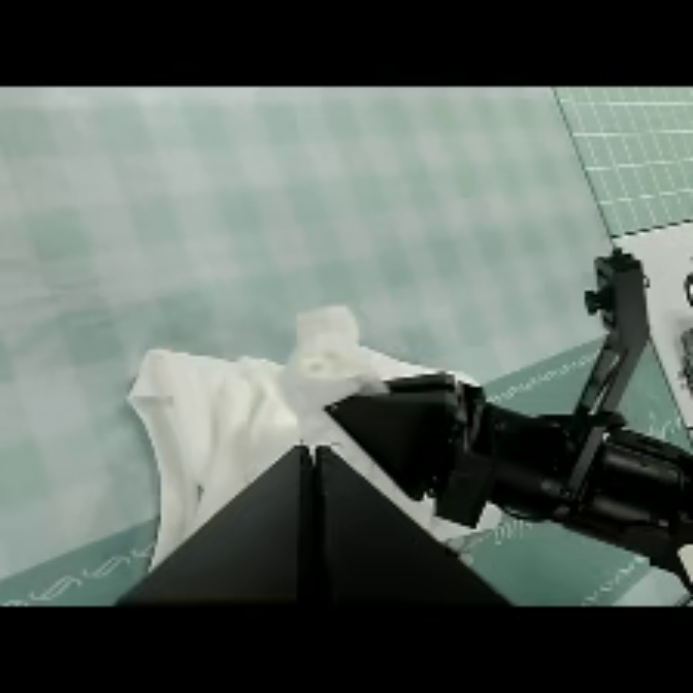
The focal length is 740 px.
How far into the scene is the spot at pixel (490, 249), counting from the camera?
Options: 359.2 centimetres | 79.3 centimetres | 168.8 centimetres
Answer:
79.3 centimetres
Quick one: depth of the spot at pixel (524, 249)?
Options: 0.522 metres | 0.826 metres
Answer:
0.826 metres
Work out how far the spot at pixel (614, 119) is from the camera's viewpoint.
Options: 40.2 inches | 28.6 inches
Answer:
40.2 inches
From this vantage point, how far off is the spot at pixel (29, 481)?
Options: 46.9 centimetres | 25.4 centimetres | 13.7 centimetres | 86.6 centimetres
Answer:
46.9 centimetres
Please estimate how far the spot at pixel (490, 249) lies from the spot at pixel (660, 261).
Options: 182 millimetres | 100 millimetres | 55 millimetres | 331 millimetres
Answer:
331 millimetres
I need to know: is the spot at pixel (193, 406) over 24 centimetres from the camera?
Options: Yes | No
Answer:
Yes
